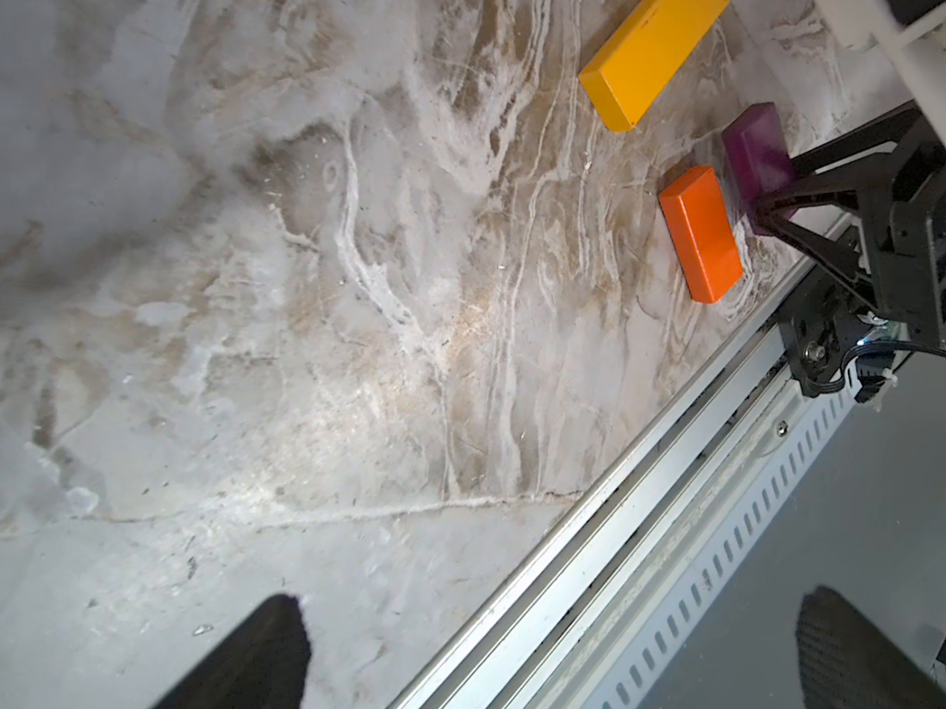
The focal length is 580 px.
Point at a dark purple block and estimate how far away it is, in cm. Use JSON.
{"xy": [755, 144], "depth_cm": 29.3}
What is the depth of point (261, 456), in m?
0.192
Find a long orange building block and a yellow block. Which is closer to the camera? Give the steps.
Long orange building block: pixel (692, 201), depth ~ 28.4 cm
Yellow block: pixel (645, 50), depth ~ 25.4 cm
Comparison: 25.4 < 28.4
Answer: yellow block
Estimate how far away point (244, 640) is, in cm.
8.2
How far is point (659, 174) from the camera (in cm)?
28.9
